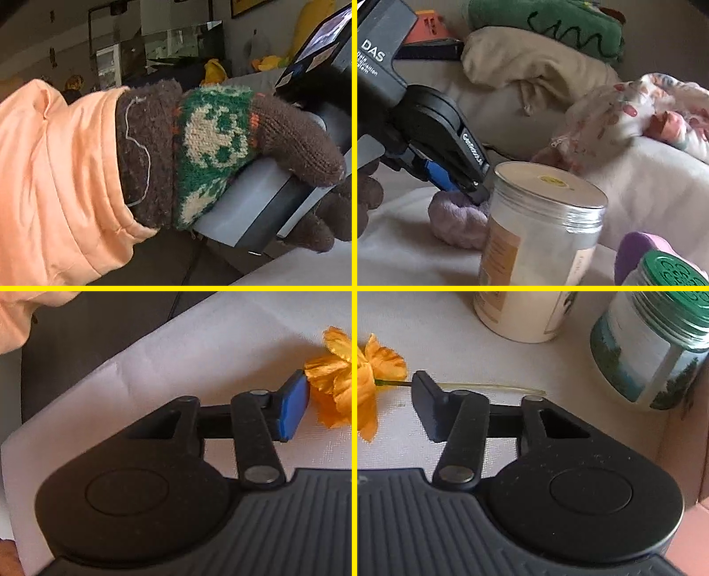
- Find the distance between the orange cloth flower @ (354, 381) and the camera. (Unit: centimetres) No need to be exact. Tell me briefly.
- Depth: 14 cm.
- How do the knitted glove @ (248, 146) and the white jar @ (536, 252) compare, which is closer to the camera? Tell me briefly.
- the knitted glove
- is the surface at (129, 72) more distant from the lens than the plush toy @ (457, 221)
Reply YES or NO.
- YES
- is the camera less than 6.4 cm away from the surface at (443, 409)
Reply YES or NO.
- NO
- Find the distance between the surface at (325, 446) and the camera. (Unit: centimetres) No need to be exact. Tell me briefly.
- 16 cm or so.
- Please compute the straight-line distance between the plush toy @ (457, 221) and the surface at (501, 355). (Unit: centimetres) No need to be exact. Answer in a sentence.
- They're about 13 cm apart.
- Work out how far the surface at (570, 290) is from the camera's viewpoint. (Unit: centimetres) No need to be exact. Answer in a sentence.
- The camera is 19 cm from the surface at (570, 290).
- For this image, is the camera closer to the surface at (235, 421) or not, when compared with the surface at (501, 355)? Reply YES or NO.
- YES
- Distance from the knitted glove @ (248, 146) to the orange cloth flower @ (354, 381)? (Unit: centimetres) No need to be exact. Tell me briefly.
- About 13 cm, straight-line.
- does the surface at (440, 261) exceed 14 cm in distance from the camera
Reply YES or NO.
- YES
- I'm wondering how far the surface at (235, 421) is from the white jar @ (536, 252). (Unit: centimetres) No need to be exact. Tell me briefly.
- ~18 cm
